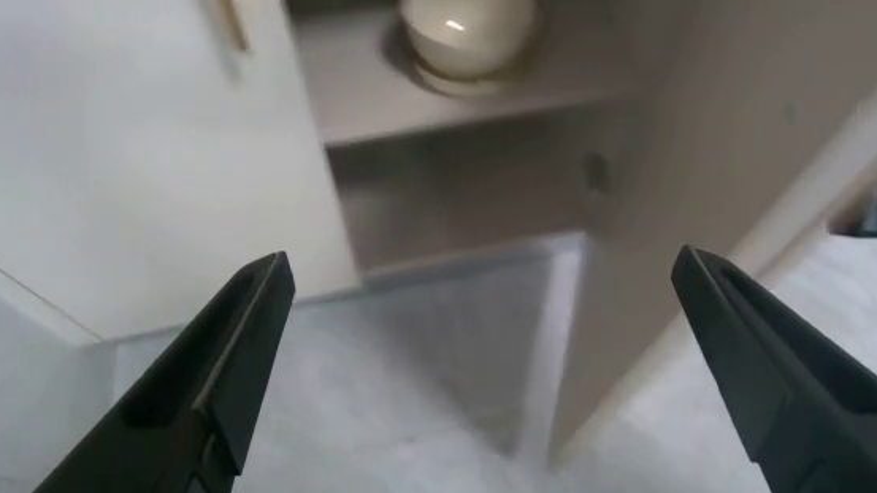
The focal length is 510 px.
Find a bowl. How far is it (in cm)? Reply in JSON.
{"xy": [471, 32], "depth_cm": 55.5}
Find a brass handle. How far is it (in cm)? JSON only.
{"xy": [232, 30], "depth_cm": 40.4}
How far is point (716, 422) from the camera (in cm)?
84.1
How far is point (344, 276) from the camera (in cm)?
79.8
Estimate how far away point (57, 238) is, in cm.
58.8
